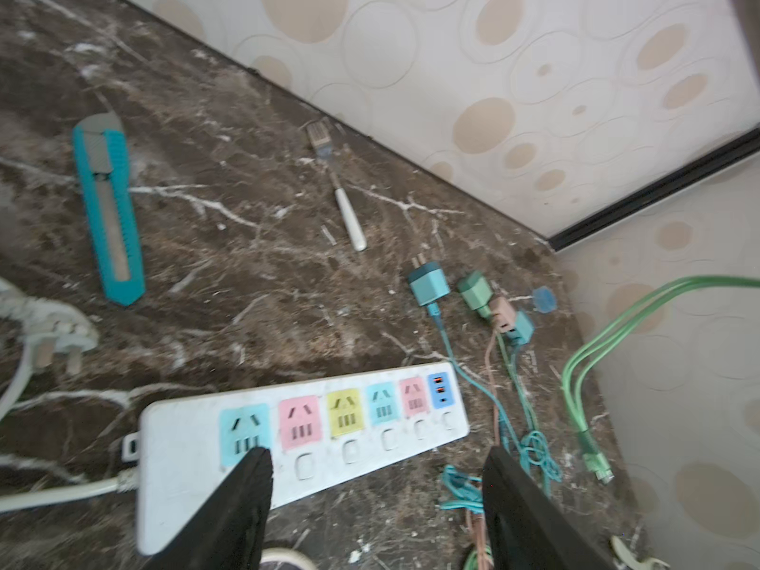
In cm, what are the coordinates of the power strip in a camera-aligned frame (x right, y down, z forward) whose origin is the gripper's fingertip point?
(-2.9, 6.1, 17.6)
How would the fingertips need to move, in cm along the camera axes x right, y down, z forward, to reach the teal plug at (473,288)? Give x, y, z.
(14.8, -4.7, 38.4)
